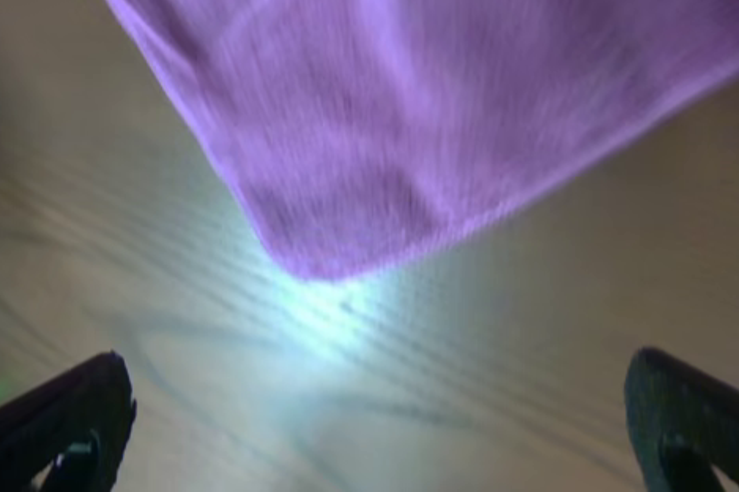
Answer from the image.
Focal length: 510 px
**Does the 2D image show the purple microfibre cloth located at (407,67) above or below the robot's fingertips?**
Above

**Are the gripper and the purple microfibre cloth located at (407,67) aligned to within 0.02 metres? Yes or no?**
No

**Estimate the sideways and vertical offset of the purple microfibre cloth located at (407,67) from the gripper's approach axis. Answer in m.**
0.013 to the right, then 0.042 up

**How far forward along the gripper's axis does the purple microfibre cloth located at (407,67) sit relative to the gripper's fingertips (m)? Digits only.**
0.107

